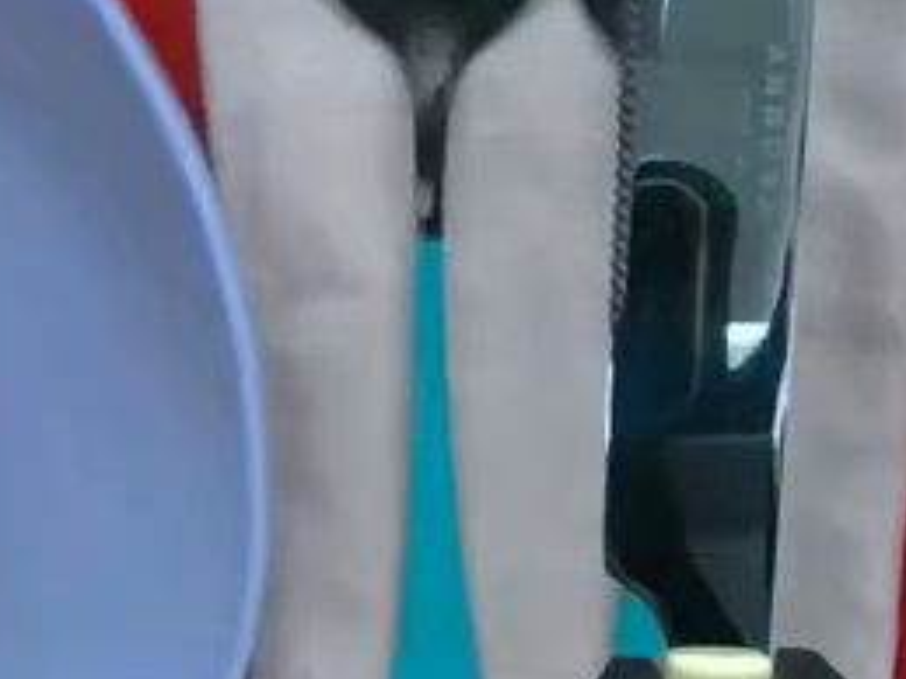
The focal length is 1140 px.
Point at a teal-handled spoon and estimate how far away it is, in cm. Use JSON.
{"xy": [425, 400], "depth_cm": 20.6}
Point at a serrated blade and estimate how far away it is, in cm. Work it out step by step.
Location: (704, 159)
Edge pixels: (618, 255), (793, 261)
Span in pixels = √((793 − 618)² + (261 − 255)²) = 175 px
True span ≈ 1.5 cm
Depth = focal length × true span ÷ span in pixels = 1140 × 1.5 ÷ 175 = 9.8 cm
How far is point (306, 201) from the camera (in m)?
0.20
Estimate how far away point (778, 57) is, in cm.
9.2
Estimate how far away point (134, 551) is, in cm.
21.7
